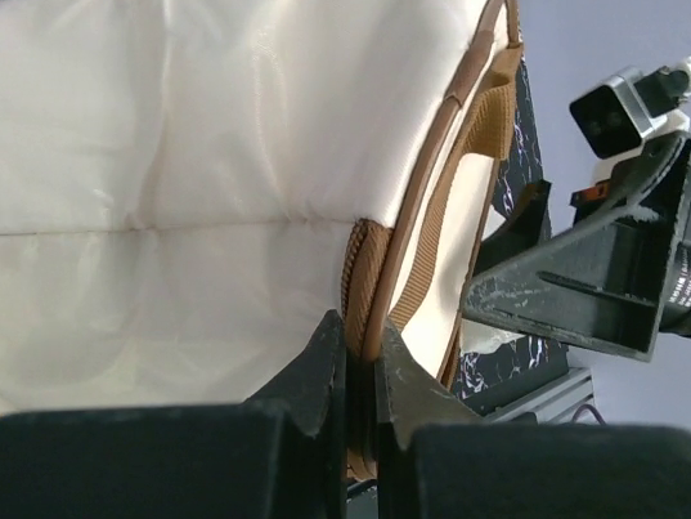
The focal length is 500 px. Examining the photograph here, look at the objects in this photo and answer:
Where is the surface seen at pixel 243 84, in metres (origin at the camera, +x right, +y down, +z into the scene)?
(-0.034, -0.058, 0.168)

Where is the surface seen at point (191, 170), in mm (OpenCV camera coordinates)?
(-54, -31, 179)

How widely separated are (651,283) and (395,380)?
0.555 ft

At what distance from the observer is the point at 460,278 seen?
208 mm

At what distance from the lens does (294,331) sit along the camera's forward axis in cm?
15.5

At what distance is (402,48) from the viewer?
0.487 ft

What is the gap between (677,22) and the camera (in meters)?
0.696

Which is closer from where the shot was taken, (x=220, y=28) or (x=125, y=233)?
(x=220, y=28)

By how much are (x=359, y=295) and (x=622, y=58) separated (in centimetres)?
83.1

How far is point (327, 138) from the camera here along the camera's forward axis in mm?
160

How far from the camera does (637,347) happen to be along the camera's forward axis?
204 millimetres

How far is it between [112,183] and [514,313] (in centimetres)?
16.7

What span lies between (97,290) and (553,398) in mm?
705

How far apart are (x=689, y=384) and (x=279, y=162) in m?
0.811

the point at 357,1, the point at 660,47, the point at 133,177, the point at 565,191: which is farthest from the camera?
the point at 565,191

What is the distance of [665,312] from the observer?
24.9 centimetres

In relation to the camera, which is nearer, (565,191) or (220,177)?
(220,177)

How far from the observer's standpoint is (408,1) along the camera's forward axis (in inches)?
6.05

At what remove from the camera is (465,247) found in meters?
0.209

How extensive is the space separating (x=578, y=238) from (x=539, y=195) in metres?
0.114

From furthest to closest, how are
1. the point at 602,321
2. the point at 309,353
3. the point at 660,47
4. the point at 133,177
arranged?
the point at 660,47 → the point at 602,321 → the point at 133,177 → the point at 309,353

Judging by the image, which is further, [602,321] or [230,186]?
[602,321]

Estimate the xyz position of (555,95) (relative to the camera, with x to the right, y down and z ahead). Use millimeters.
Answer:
(355, -276, 827)
